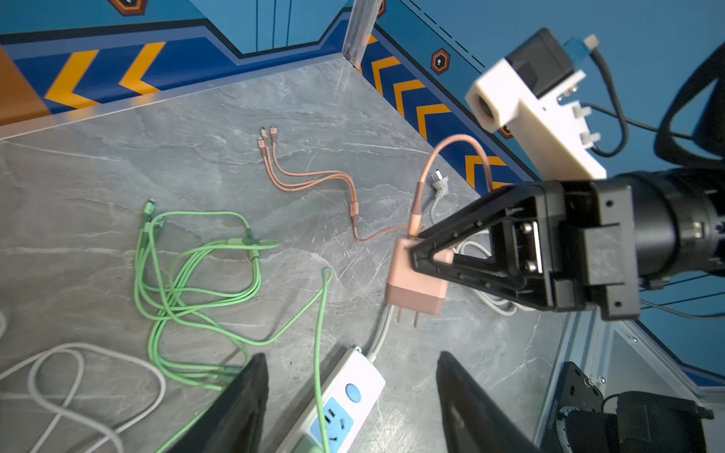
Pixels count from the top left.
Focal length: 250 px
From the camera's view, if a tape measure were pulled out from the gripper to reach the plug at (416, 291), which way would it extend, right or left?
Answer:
Right
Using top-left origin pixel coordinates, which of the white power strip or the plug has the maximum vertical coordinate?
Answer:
The white power strip
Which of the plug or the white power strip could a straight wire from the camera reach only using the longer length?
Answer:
The white power strip
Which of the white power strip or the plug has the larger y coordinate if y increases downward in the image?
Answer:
The white power strip
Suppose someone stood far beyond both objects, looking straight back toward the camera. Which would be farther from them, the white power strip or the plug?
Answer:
The plug
